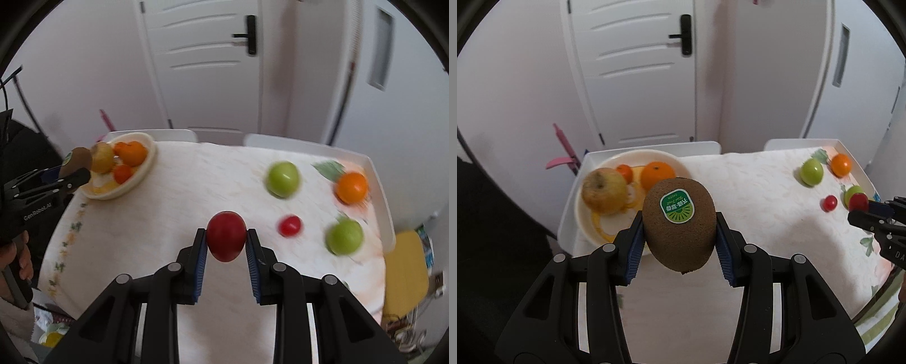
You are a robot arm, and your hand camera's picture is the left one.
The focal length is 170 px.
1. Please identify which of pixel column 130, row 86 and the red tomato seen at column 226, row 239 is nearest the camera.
The red tomato seen at column 226, row 239
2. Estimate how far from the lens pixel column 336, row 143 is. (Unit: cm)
~34.0 centimeters
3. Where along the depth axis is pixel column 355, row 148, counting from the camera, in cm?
~33.0 centimeters
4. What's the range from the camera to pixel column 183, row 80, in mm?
~1010 millimeters
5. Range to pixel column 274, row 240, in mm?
~223 millimeters
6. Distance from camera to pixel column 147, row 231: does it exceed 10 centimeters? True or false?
True
